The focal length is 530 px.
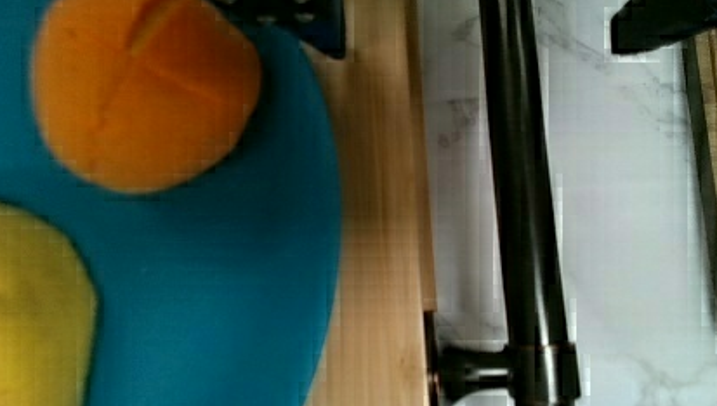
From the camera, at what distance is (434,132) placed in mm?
303

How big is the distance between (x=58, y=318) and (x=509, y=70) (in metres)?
0.179

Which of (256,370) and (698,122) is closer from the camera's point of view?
(256,370)

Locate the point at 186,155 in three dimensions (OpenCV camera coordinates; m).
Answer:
(-0.046, -0.013, 0.145)

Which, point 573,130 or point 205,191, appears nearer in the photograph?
point 205,191

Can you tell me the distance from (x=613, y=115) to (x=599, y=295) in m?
0.097

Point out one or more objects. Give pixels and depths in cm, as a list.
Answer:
- orange [144,89]: 12.8 cm
- plate [219,278]: 16.8 cm
- handle [523,209]: 20.3 cm

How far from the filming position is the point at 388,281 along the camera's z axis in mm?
167

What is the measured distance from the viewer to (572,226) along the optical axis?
0.934 feet

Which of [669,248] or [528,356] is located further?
[669,248]

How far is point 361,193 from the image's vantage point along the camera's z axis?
6.77 inches

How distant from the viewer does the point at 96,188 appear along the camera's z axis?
180 millimetres

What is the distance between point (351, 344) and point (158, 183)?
0.242 ft

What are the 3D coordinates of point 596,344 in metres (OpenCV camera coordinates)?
(0.122, 0.073, 0.275)

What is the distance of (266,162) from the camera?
0.164 m

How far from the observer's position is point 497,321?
28.6 centimetres

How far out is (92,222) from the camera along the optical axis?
18.0cm

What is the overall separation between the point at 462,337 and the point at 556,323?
97mm
